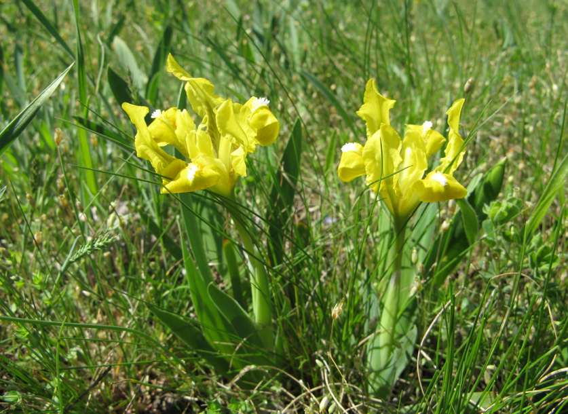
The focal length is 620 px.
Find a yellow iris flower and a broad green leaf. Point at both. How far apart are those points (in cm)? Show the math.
Yellow iris flower: pixel (205, 138), depth: about 24.8 cm
Broad green leaf: pixel (201, 295), depth: about 28.1 cm
Gap across the image: about 6.7 cm
Depth gap = 28.1 - 24.8 = 3.3 cm
Straight-line distance = sqrt(gap across the image^2 + depth gap^2) = sqrt(6.7^2 + 3.3^2) = 7.5 cm
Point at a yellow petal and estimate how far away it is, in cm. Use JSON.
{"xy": [453, 140], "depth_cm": 25.0}
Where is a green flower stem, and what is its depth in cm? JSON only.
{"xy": [389, 307], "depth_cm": 26.9}
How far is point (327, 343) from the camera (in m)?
0.288
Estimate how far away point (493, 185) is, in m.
0.292
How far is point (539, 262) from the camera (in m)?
0.272
